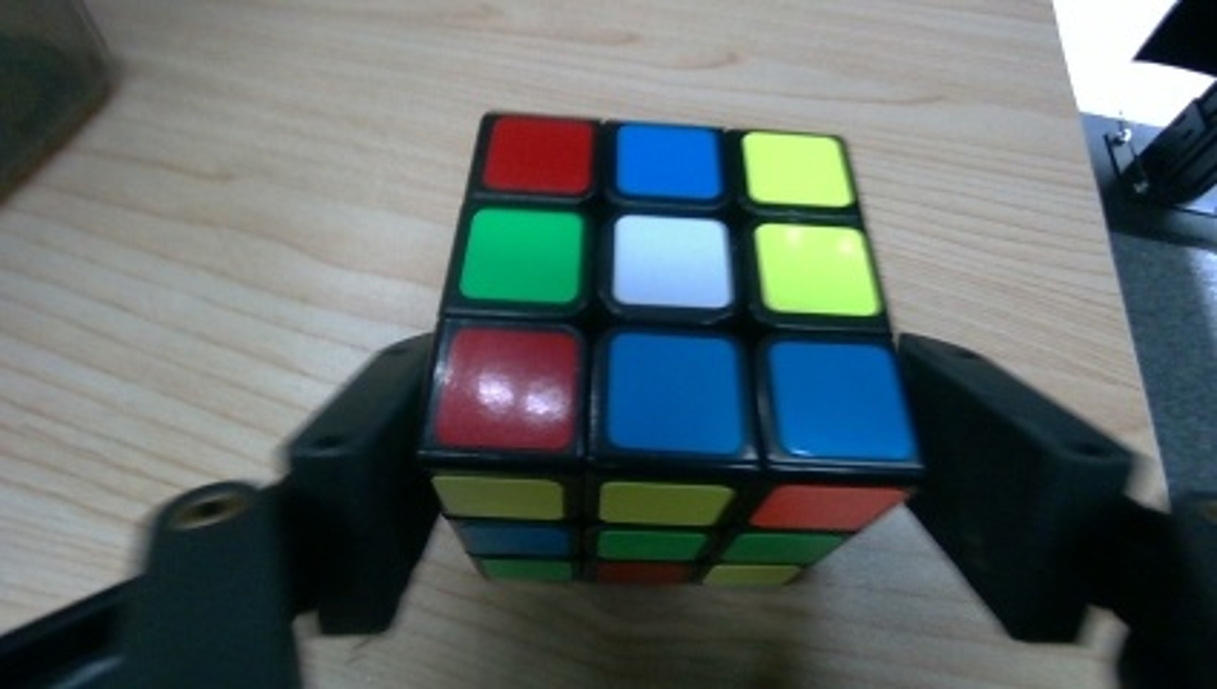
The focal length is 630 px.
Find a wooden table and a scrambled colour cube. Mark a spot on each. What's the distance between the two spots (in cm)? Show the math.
Wooden table: at (216, 259), depth ≈ 14.7 cm
Scrambled colour cube: at (675, 331), depth ≈ 7.1 cm
Offset across the image ≈ 10.2 cm
Depth offset = 14.7 − 7.1 = 7.6 cm
Straight-line distance = √(offset across the image² + depth offset²) = √(10.2² + 7.6²) = 12.7 cm
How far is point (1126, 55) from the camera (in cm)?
130.9
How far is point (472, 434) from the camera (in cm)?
6.4
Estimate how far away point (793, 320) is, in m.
0.073
